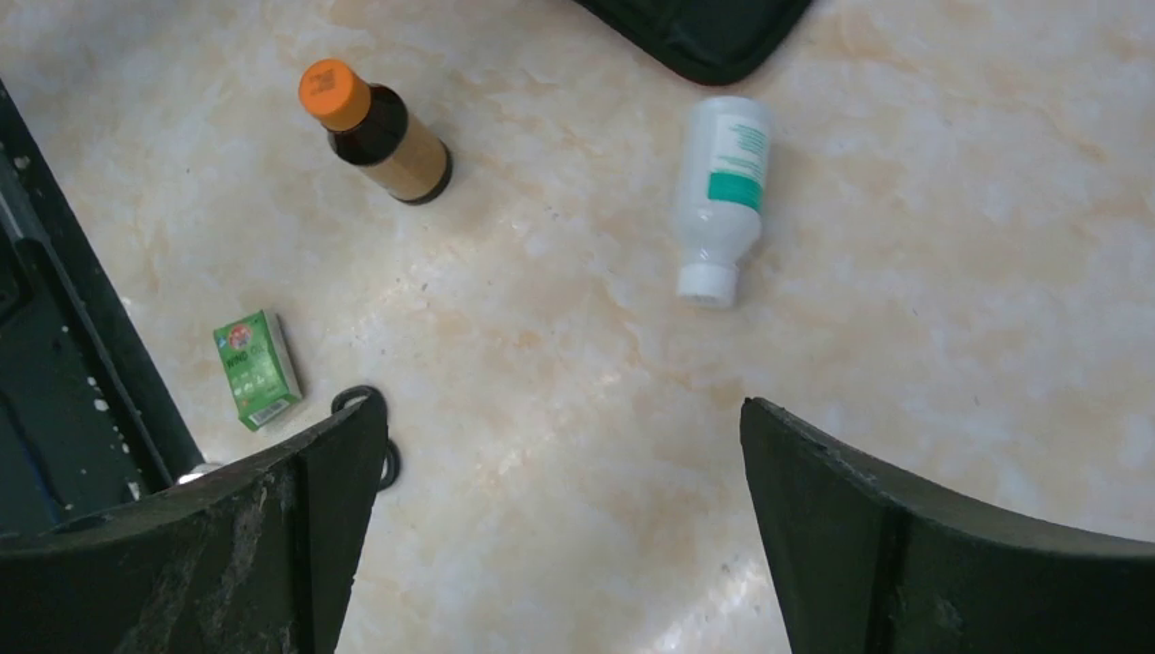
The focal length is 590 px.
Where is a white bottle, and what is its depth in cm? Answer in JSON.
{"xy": [722, 192], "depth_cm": 28.1}
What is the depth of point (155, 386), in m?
0.381
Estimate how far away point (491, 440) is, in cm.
33.1
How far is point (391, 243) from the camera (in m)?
0.361
